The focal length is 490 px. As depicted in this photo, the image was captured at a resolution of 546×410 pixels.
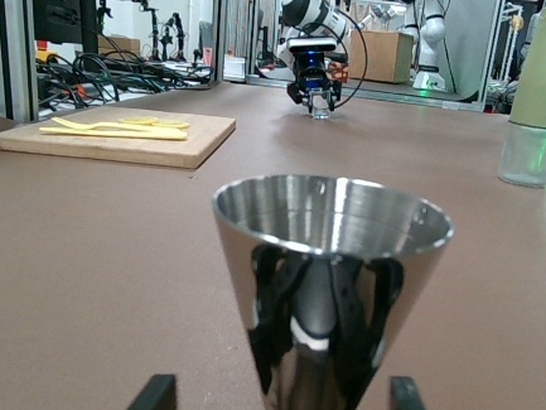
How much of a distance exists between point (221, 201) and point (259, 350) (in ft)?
0.10

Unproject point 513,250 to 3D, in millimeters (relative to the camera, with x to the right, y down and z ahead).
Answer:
(211, 40, 409)

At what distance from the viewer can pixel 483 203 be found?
1.800 feet

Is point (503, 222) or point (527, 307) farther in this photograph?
point (503, 222)

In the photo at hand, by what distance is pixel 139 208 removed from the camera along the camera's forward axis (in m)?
0.43

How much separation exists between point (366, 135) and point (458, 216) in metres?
0.49

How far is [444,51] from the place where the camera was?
301.3cm

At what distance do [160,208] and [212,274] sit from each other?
0.14 metres

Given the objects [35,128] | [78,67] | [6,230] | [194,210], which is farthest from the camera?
[78,67]

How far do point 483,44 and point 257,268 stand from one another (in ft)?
9.23

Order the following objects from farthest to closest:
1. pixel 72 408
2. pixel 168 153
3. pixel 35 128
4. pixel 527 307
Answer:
pixel 35 128 > pixel 168 153 > pixel 527 307 > pixel 72 408

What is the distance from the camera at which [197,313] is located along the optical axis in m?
0.28

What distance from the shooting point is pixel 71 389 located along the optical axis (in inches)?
8.26

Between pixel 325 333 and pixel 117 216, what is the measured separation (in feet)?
1.18

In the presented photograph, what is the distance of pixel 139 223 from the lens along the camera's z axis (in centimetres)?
40.1

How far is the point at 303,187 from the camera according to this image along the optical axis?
0.11 m

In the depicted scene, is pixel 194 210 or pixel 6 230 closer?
pixel 6 230

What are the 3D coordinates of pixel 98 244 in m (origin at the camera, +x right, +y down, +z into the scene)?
(-0.122, 0.028, 0.356)

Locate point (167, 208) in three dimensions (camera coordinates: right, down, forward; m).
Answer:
(-0.092, 0.003, 0.440)

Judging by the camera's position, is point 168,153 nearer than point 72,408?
No

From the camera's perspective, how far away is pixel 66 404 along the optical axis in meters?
0.20

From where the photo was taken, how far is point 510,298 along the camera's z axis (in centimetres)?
31.9

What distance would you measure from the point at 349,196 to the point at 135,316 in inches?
7.51
